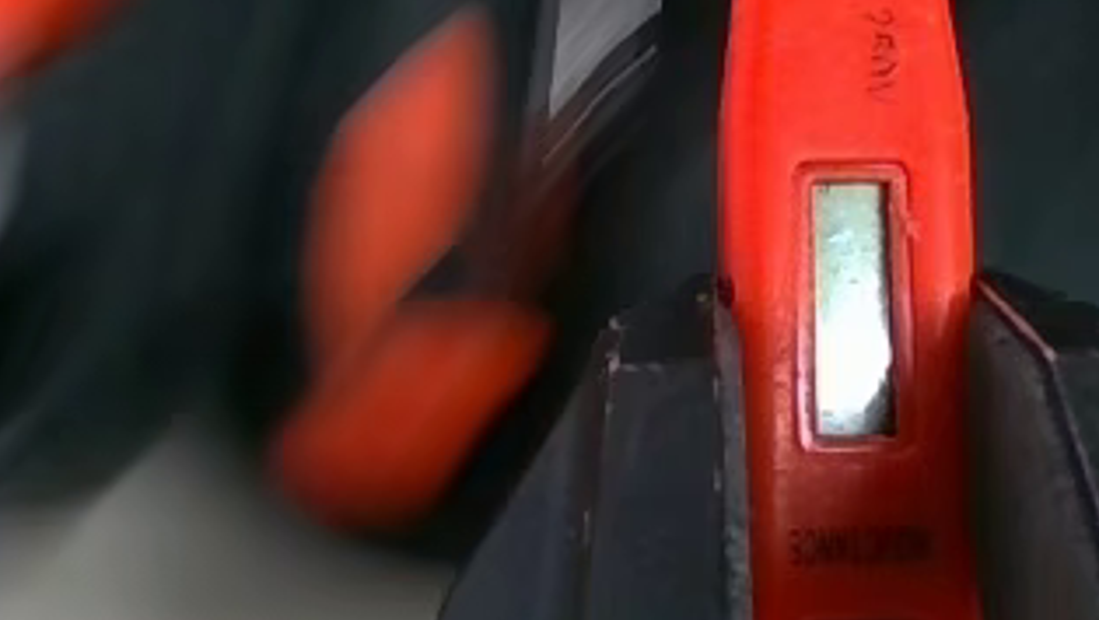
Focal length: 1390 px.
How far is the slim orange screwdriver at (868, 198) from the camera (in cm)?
9.3
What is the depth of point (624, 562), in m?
0.07
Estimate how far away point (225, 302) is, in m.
0.15
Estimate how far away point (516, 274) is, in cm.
15.1
